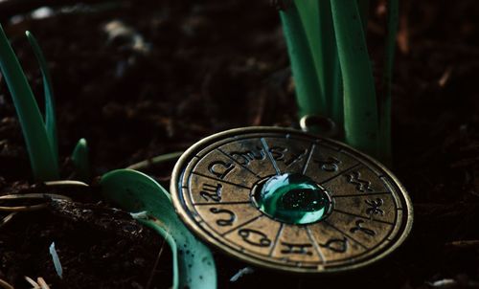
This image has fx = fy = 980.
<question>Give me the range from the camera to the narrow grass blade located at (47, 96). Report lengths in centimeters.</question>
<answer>16.2 centimeters</answer>
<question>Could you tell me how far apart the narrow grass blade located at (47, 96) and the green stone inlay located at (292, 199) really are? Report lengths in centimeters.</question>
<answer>4.5 centimeters</answer>
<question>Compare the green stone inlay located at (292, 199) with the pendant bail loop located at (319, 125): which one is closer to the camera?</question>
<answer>The green stone inlay</answer>
